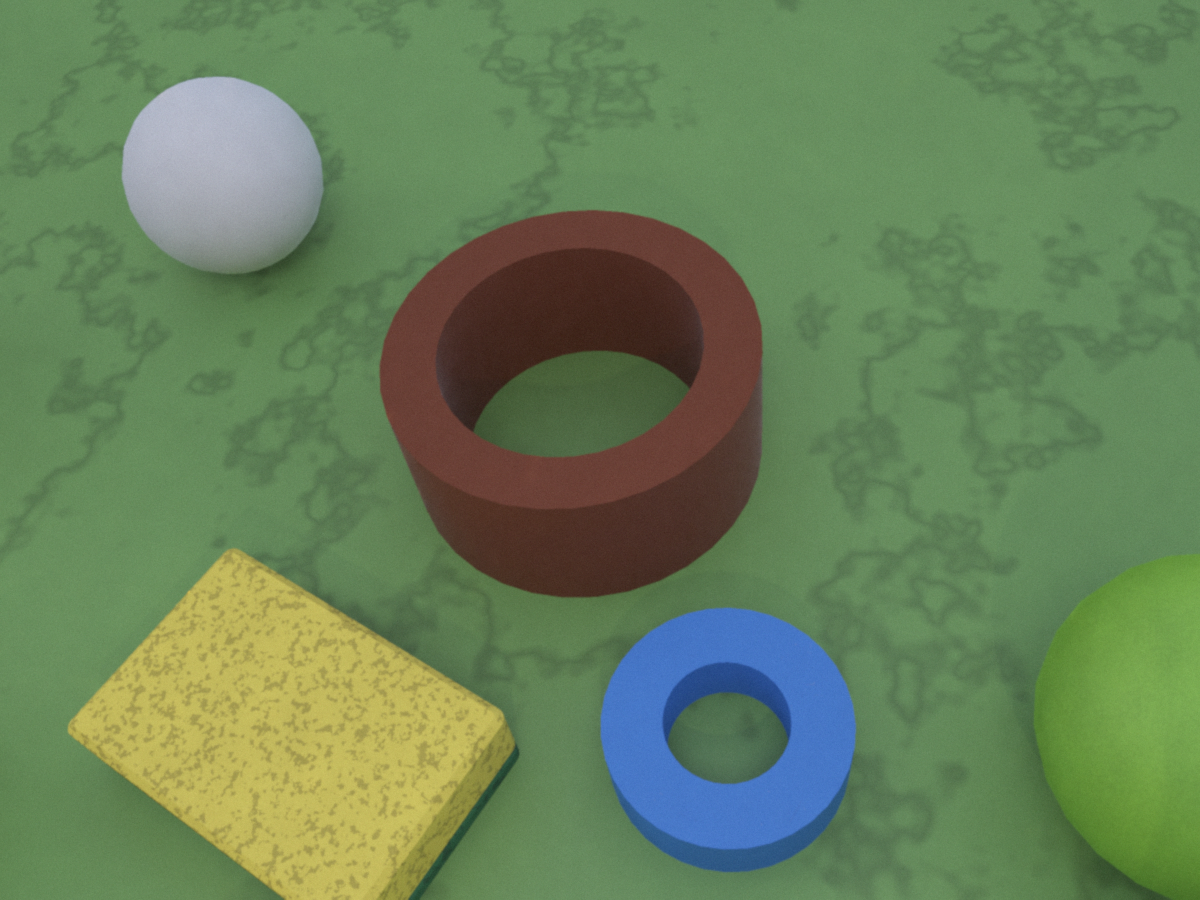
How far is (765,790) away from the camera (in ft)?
0.936

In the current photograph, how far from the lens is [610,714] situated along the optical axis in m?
0.300

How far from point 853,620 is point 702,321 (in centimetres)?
9.3

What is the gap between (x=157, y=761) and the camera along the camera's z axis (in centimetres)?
29.8

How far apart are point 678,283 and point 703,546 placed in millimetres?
76

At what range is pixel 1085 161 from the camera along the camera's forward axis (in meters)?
0.420

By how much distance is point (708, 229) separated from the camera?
1.382ft

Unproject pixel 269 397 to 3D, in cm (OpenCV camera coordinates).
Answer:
(-11.1, -1.8, 39.8)

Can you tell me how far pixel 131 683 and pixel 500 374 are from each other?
0.145 metres

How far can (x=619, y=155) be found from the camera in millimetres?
448

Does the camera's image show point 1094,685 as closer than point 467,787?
Yes

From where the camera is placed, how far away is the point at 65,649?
1.151 ft

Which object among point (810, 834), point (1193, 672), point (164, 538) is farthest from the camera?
point (164, 538)

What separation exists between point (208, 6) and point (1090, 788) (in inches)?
18.97

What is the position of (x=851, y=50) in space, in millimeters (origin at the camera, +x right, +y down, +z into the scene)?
(99, -158, 469)

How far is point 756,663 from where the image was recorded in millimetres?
304

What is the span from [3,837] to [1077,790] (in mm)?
272

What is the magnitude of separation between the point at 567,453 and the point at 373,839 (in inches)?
5.35

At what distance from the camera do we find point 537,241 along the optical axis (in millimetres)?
359

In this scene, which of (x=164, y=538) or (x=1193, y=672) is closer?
(x=1193, y=672)

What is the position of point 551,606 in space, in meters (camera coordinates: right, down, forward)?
(-0.014, 0.045, 0.341)

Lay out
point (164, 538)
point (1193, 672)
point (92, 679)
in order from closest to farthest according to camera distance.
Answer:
point (1193, 672) < point (92, 679) < point (164, 538)

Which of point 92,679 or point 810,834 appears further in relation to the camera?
point 92,679
